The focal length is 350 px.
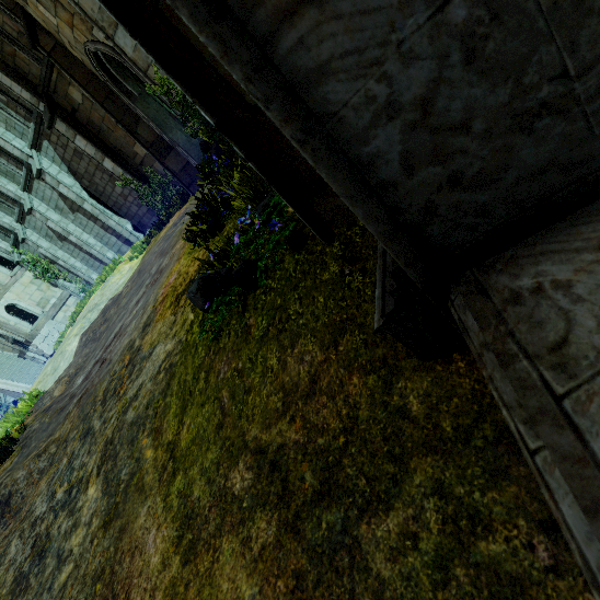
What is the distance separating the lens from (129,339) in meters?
5.43

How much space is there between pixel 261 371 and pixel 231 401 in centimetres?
29

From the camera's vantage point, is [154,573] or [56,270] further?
[56,270]

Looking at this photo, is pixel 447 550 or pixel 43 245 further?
pixel 43 245

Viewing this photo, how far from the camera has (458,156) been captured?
690mm

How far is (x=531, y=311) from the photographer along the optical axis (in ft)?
2.31

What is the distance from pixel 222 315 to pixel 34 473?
450 cm

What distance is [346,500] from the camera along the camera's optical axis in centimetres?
136

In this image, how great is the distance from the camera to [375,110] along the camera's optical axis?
2.13ft

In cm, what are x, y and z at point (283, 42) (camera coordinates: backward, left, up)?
(-59, 3, 43)

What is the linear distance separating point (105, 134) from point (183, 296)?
13327 millimetres

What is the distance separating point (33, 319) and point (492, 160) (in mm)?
38134

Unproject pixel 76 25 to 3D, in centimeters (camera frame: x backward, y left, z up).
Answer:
(-846, 512, 631)

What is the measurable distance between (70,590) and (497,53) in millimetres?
3752

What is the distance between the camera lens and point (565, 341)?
2.05ft

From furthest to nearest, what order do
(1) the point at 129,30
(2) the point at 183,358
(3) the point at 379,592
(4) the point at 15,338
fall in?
1. (4) the point at 15,338
2. (2) the point at 183,358
3. (1) the point at 129,30
4. (3) the point at 379,592

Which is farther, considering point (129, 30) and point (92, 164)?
point (92, 164)

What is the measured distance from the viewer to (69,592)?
2.57 m

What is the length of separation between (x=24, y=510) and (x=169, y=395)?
3376 mm

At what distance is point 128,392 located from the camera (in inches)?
145

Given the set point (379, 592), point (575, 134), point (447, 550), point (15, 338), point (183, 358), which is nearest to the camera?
point (575, 134)

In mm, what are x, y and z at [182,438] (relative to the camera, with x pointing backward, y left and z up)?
(-2412, 791, -942)

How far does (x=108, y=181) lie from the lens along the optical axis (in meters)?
16.1
